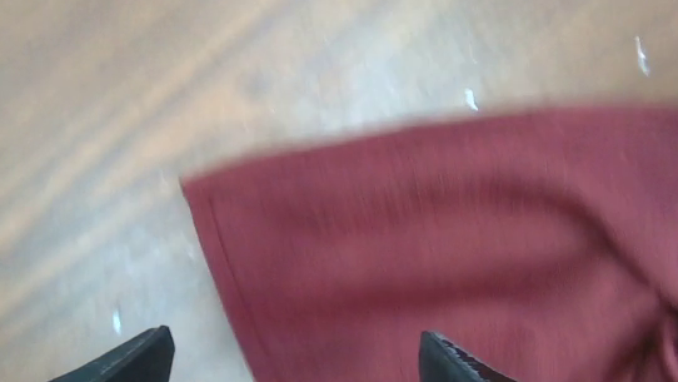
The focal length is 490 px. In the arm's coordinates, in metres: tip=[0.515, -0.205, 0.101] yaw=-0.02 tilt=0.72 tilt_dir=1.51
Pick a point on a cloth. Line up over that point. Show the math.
Cloth: at (544, 238)
Where the gripper would land: (293, 292)
Gap right in the image: about 0.120 m
Gap up in the image: about 0.025 m
Image right, in the arm's axes = (cos(yaw), sin(yaw)) = (cos(-0.02), sin(-0.02)) = (1.000, -0.020)
Image up, in the arm's axes = (-sin(yaw), cos(yaw)) = (0.020, 1.000)
Move = gap right * image right + gap up * image up = 0.120 * (1.000, -0.020) + 0.025 * (0.020, 1.000) = (0.120, 0.023) m
Goal = tip + move = (0.515, -0.205) + (0.120, 0.023) = (0.635, -0.182) m
Length of the move = sqrt(0.120^2 + 0.023^2) = 0.122 m
Lined up already (within 0.02 m)? 0.122 >= 0.02, so no
